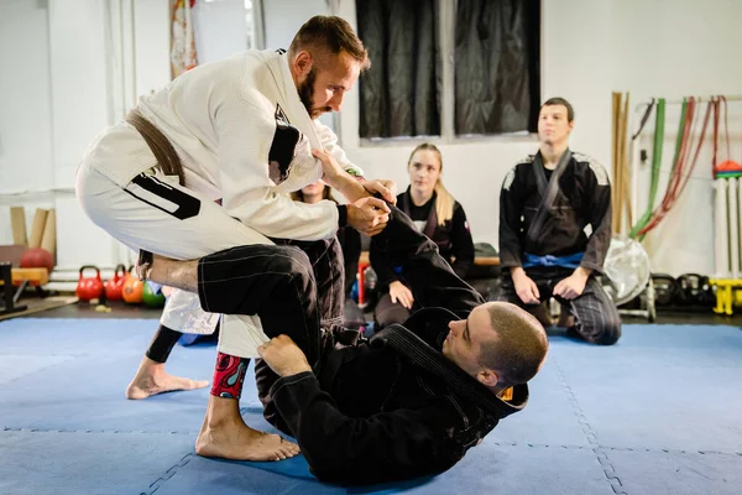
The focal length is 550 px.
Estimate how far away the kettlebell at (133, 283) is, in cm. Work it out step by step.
Edge pixels: (134, 267), (130, 303)
True size ≈ 36.1 cm
Apparent size = sqrt((134 - 130)^2 + (303 - 267)^2) = 36 px
Depth = focal length * true size / apparent size = 550 * 36.1 / 36 = 551.5 cm
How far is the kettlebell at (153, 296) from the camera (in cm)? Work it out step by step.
Edge pixels: (153, 283), (153, 308)
True size ≈ 23.2 cm
Apparent size = 308 - 283 = 25 px
Depth = focal length * true size / apparent size = 550 * 23.2 / 25 = 510.4 cm
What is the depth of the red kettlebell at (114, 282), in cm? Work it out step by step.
Edge pixels: (120, 263), (112, 301)
True size ≈ 39.1 cm
Apparent size = sqrt((120 - 112)^2 + (301 - 263)^2) = 39 px
Depth = focal length * true size / apparent size = 550 * 39.1 / 39 = 551.4 cm
